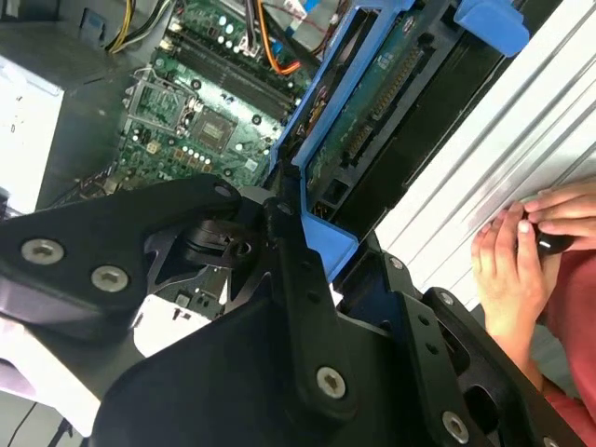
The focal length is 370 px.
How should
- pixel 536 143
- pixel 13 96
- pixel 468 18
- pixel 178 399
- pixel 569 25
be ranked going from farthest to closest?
pixel 536 143 > pixel 569 25 > pixel 13 96 > pixel 468 18 > pixel 178 399

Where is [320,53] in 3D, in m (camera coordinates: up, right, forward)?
(0.153, 0.022, 0.334)

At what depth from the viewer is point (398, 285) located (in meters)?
0.111

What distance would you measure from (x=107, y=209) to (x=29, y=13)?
0.380 meters

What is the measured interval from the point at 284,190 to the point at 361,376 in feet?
0.230

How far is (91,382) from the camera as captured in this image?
5.9cm

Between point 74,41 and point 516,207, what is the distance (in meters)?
0.521

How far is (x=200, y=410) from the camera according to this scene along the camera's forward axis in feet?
0.187

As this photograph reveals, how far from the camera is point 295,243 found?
0.314 feet

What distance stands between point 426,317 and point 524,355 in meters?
0.559

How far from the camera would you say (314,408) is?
0.188 feet

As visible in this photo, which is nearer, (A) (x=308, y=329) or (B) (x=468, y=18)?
(A) (x=308, y=329)

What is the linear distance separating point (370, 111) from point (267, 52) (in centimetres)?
26.1

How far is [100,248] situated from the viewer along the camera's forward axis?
0.071 metres

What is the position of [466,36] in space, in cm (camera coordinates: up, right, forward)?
(5.0, 4.6, 9.9)

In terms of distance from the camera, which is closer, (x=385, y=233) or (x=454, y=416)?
(x=454, y=416)

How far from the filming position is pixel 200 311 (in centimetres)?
36.5

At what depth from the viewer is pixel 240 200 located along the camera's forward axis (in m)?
0.112

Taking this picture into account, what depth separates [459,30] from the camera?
0.099m

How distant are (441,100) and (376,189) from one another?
0.033 metres

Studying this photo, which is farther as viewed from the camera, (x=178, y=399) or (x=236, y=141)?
(x=236, y=141)

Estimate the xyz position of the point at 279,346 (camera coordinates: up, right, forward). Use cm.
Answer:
(-2.4, -0.3, 7.0)

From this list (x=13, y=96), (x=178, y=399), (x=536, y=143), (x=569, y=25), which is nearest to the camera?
(x=178, y=399)
